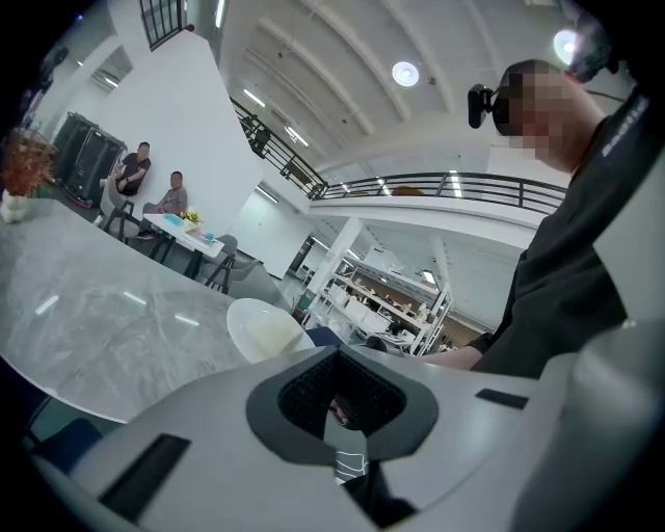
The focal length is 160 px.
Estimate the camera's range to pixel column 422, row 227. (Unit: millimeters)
About 2074 millimeters.

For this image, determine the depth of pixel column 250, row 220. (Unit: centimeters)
It's 486.4 centimeters away.

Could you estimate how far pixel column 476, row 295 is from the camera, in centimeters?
Roughly 321.2 centimeters from the viewpoint.

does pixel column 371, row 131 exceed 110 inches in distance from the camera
yep

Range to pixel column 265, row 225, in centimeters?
515.8 centimeters, roughly.

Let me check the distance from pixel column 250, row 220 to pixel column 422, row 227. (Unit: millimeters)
Approximately 5094 millimeters.

